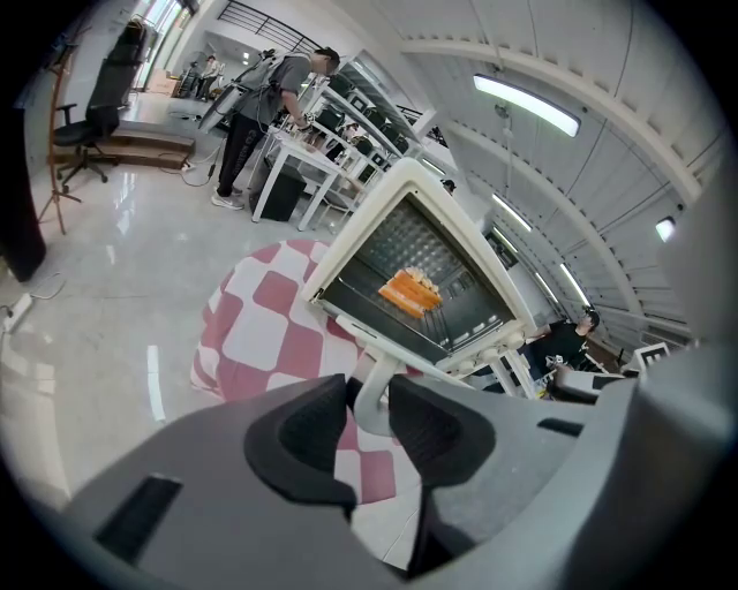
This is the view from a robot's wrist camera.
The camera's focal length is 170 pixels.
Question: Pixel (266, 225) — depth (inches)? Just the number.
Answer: 57.5

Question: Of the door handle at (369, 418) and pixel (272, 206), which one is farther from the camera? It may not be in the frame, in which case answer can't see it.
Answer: pixel (272, 206)

